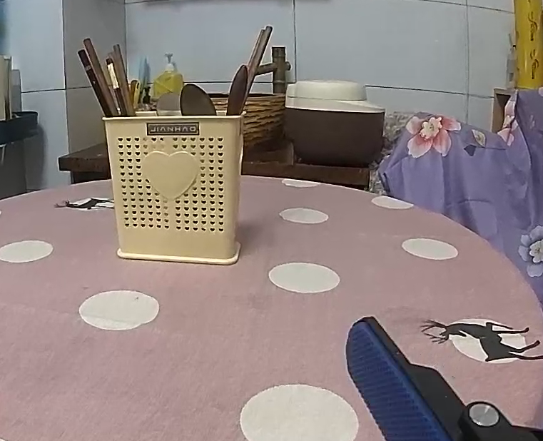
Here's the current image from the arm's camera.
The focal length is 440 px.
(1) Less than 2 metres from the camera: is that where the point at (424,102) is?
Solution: yes
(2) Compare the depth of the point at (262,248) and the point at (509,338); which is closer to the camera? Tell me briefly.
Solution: The point at (509,338).
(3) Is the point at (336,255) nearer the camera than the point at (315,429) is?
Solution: no
